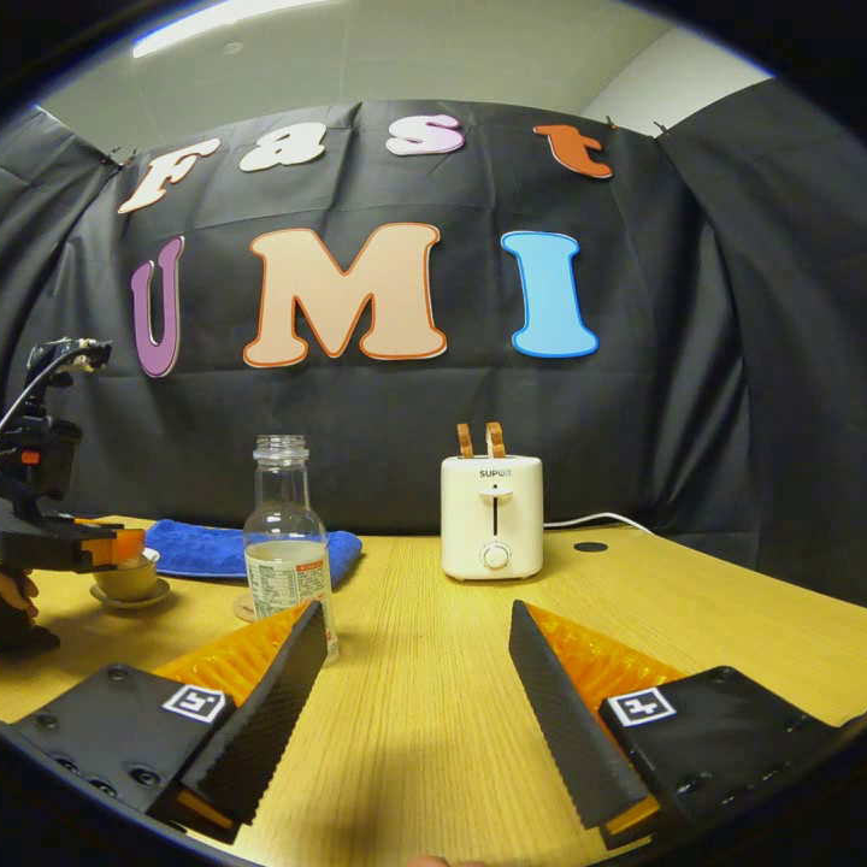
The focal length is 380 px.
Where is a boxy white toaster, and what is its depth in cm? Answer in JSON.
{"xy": [493, 483], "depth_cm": 43.6}
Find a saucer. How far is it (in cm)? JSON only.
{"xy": [161, 585], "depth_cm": 32.5}
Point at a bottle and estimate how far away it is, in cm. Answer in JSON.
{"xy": [284, 540], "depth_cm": 24.1}
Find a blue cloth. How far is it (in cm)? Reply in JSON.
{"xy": [199, 552], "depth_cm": 44.6}
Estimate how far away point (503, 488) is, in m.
0.434
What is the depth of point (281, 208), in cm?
63.9
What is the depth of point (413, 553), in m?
0.605
